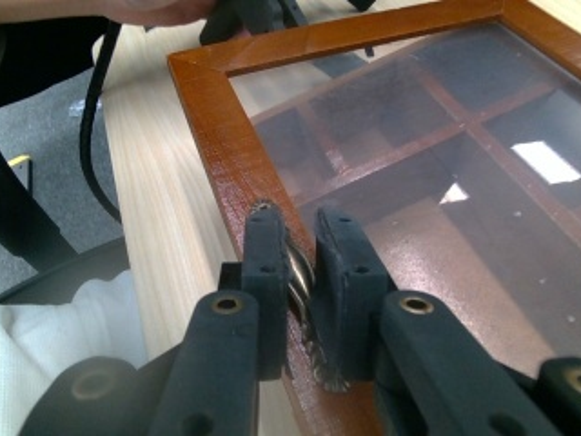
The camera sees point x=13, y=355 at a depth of 28.5 centimeters.
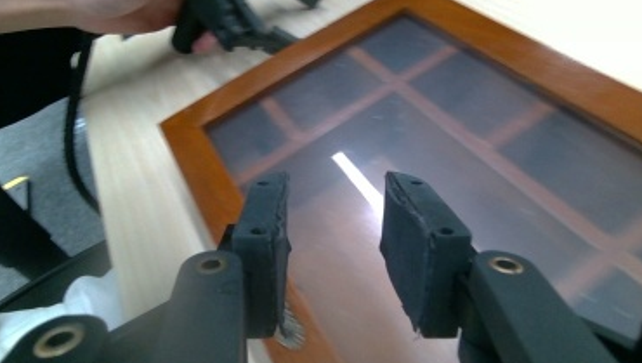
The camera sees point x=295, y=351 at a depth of 14.9 centimeters.
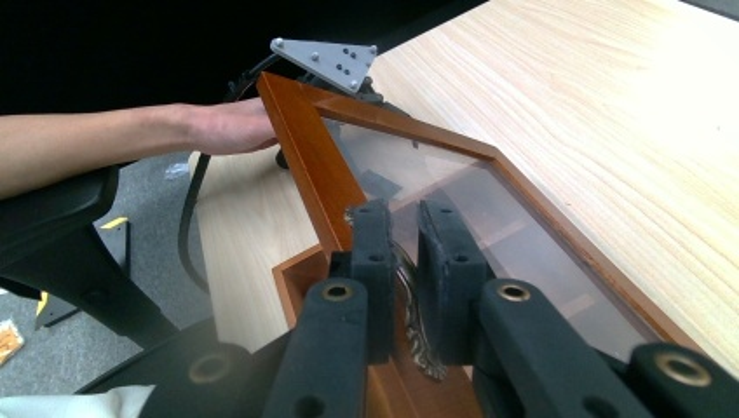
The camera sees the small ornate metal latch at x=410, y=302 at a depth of 10.7 centimeters.
